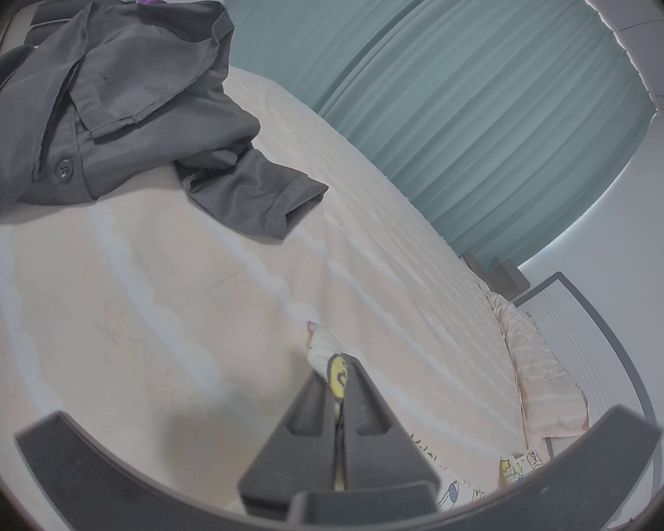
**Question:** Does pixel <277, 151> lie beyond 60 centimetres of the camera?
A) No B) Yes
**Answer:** A) No

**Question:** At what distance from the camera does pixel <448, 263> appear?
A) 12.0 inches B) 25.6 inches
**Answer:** B) 25.6 inches

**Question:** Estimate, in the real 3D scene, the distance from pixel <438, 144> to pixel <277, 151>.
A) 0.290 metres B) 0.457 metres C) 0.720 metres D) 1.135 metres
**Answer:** D) 1.135 metres

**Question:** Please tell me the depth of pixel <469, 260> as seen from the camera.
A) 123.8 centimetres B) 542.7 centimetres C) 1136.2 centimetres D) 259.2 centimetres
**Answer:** A) 123.8 centimetres

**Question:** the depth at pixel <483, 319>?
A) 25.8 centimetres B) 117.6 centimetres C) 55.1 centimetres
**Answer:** C) 55.1 centimetres

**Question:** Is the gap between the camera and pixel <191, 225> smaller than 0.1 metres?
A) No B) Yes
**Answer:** A) No

